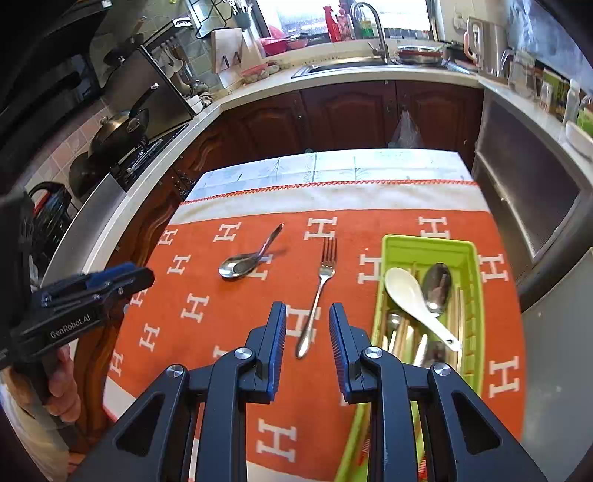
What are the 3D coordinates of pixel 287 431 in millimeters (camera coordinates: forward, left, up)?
(196, 21, -198)

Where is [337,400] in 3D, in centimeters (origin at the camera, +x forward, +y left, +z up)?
(20.8, -3.4, -15.9)

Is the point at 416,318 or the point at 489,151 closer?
the point at 416,318

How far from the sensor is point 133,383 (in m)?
0.260

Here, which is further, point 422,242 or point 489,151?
point 489,151

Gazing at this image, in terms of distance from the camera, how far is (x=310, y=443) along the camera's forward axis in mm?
183

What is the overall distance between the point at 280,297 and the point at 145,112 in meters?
0.823

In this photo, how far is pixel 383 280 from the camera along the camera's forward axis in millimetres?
226

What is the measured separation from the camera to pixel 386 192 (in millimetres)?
365

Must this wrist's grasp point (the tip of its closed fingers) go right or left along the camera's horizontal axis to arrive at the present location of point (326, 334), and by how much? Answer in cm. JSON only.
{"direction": "right", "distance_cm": 2.3}

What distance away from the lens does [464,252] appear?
234 millimetres

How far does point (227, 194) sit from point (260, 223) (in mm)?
147

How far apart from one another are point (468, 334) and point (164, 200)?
0.764 meters

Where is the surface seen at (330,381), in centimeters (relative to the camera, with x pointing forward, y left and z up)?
(22.3, -2.6, -14.1)

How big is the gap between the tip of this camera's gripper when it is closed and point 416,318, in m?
0.149

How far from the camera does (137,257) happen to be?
49.2cm

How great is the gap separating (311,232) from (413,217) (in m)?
0.161

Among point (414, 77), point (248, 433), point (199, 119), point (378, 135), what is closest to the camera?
point (248, 433)

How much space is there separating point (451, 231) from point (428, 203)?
66 mm

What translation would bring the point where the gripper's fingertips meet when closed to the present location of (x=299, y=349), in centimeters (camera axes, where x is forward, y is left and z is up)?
(12.2, 0.9, -7.5)

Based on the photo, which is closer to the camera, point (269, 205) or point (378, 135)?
point (269, 205)

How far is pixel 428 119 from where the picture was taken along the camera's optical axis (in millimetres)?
716

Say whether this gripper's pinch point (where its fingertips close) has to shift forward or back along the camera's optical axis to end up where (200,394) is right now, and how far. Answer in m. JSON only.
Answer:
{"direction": "back", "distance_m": 0.065}

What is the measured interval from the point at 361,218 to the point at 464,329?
0.726ft

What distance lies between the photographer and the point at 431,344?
20.4 centimetres

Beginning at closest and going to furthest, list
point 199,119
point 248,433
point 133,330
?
point 248,433
point 133,330
point 199,119

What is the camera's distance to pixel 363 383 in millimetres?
69
